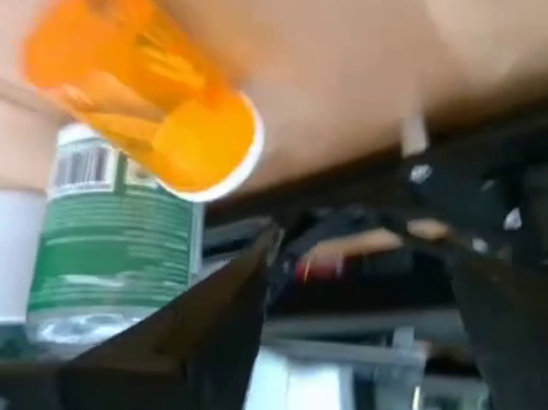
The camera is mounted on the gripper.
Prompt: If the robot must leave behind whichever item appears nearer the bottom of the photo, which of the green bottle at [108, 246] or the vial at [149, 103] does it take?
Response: The vial

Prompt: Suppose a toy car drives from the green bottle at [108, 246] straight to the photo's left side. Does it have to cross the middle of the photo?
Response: No

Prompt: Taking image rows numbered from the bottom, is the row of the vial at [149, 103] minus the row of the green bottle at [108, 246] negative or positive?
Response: Positive

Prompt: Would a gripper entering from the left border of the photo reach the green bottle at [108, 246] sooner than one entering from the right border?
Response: Yes

